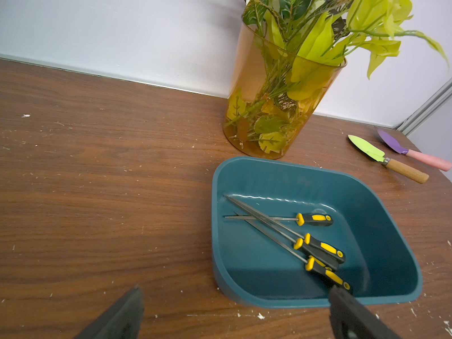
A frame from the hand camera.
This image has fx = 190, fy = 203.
Am I, at my fingertips, closer than 50 cm to the amber vase?
Answer:
Yes
